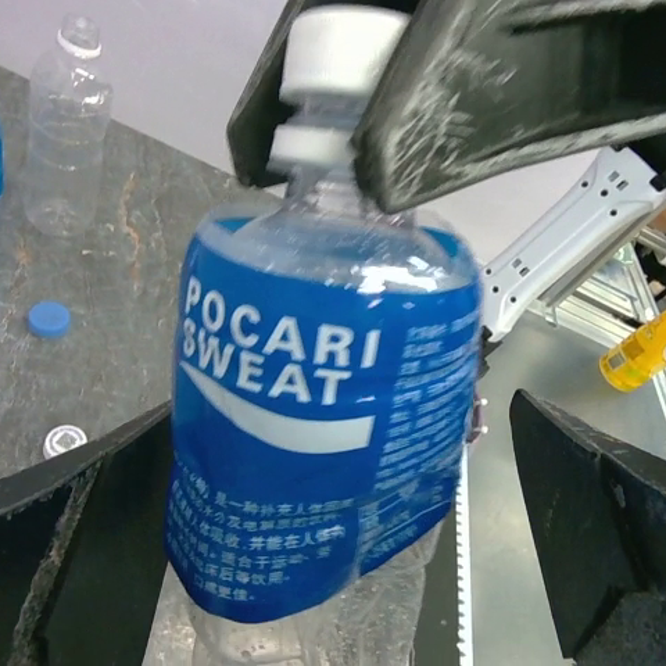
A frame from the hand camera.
**Select the object farther from the gripper's fingertips: the blue cap near [47, 318] or the label.**
blue cap

**Getting the blue-labelled bottle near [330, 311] to the blue cap near [47, 318] means moving it which way on screen, right or left?**
left

**In this wrist-camera image, is the blue-labelled bottle farther from the camera than the blue cap near [47, 318] or closer to it?**
closer

